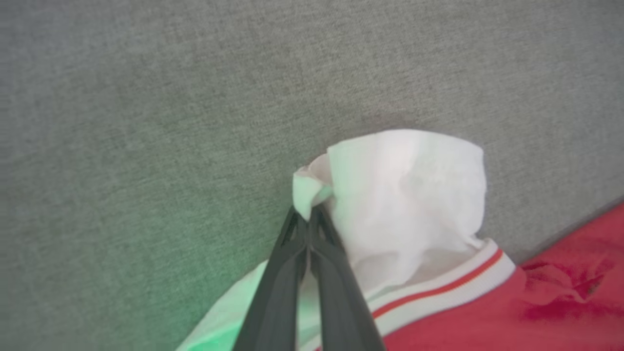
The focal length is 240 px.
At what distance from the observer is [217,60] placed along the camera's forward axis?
93 mm

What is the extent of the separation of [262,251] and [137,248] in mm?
48

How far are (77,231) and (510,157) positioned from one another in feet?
0.64

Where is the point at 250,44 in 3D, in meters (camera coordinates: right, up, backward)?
(-0.024, 0.050, -0.095)

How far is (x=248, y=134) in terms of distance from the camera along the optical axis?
3.78 inches

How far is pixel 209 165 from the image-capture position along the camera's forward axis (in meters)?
0.09

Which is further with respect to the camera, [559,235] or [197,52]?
[559,235]

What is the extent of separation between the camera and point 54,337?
0.09m

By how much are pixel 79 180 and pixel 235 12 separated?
89mm

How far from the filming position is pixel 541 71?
119mm

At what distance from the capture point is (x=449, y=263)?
0.323 ft

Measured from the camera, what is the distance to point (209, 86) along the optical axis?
93 mm

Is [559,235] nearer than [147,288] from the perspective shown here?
No

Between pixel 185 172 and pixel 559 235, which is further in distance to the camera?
pixel 559 235

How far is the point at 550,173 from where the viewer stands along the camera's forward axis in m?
0.12

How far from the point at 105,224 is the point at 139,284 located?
27 mm

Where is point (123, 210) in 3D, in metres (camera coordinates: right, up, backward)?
(-0.072, -0.016, -0.090)

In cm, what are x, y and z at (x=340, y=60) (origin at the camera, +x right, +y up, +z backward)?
(1.2, 4.6, -10.1)

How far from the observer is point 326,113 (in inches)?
3.97

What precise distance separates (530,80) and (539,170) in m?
0.05

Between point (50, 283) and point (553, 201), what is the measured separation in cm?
24.0
